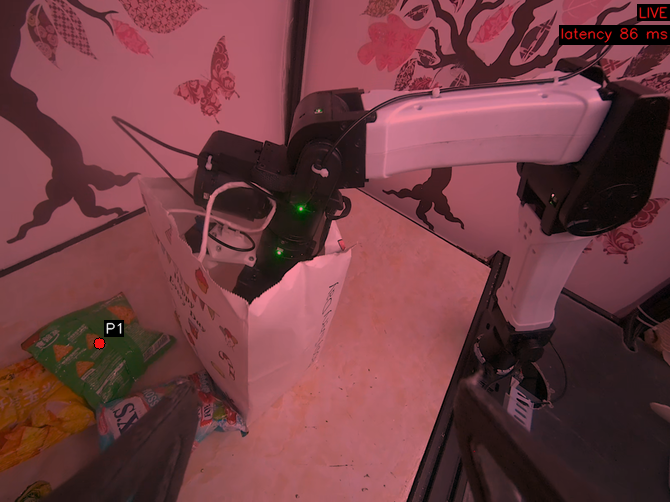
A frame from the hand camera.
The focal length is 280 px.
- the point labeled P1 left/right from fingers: Left by 30.8 cm.
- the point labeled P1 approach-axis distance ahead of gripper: 23.0 cm.
